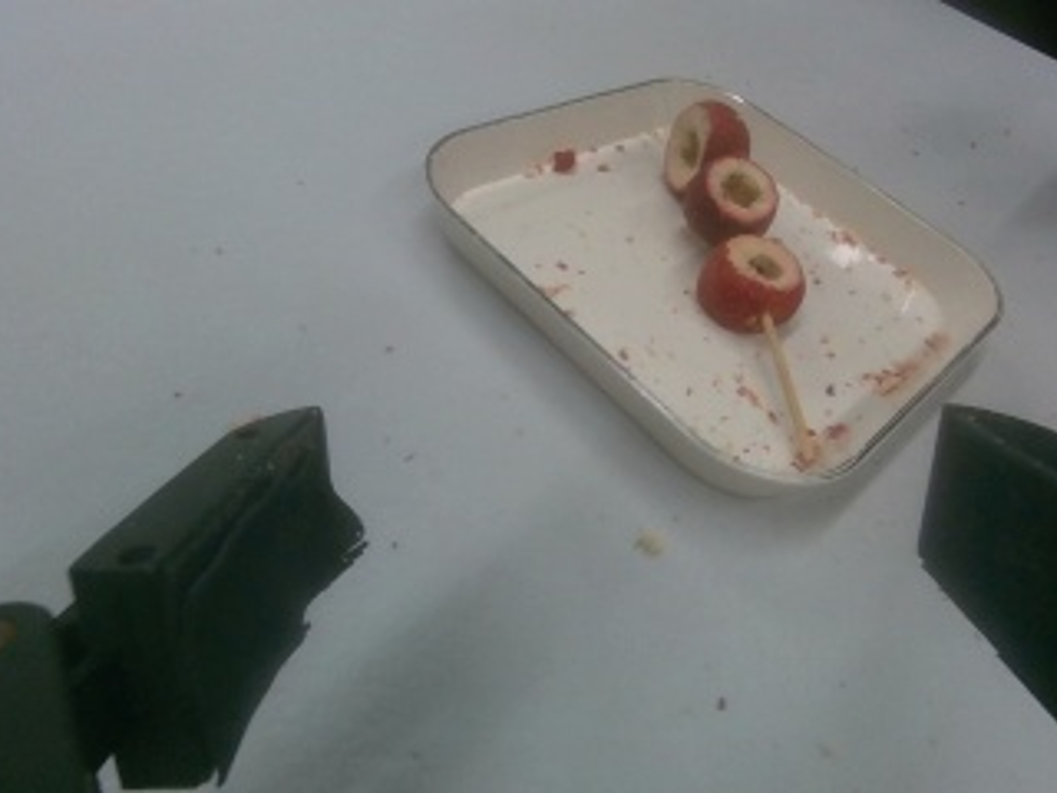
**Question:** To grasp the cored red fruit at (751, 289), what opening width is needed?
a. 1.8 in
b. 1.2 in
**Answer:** b

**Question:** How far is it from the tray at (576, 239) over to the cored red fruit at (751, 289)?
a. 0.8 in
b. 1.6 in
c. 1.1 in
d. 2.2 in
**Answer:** d

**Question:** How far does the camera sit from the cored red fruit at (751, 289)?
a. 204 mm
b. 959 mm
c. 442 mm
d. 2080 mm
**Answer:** a

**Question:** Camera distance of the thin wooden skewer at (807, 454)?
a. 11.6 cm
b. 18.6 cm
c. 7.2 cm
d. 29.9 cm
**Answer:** b

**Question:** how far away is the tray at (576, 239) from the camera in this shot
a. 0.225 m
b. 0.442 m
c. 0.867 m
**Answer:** a

